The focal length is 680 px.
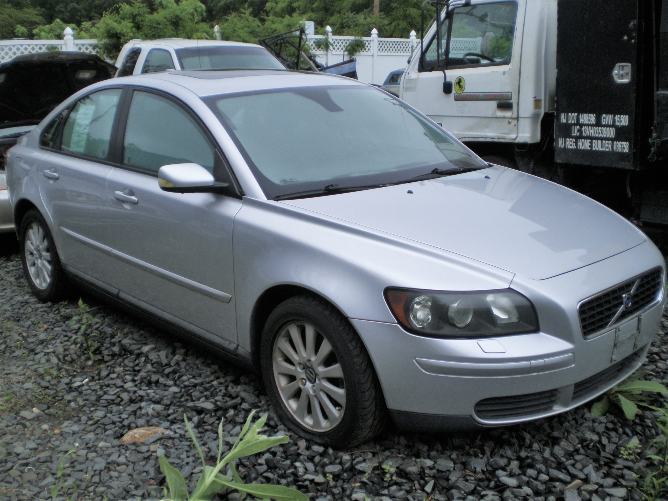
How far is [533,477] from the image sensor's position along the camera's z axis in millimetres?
2648

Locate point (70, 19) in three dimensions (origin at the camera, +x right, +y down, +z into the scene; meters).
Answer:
(-17.76, -15.53, 45.72)

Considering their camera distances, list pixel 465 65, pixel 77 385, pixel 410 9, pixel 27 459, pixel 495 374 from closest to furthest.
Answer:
pixel 495 374 < pixel 27 459 < pixel 77 385 < pixel 465 65 < pixel 410 9

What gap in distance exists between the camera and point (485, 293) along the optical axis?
2.43m

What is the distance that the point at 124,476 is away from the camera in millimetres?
2738

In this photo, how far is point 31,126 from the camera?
675 centimetres

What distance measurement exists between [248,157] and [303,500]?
5.11 feet

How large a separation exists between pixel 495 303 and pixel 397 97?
2.06 metres

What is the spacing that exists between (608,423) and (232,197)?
77.1 inches

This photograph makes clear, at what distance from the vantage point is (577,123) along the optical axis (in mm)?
5324

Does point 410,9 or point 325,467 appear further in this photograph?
point 410,9

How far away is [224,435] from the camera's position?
9.95 ft

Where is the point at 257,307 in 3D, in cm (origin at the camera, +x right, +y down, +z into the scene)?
(-34, 25, 300)

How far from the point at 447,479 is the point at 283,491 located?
67 centimetres

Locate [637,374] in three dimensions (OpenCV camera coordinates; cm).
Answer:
(147, 60, 329)

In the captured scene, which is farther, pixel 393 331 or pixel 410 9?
pixel 410 9

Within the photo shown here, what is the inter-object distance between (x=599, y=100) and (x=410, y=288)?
3.40 meters

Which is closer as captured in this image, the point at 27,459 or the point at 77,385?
the point at 27,459

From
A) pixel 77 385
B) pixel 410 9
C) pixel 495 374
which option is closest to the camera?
pixel 495 374

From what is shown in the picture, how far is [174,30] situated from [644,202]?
12.8 meters

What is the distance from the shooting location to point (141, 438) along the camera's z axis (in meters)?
3.04

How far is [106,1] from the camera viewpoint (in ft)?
146

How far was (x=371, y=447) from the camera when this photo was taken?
2859 mm
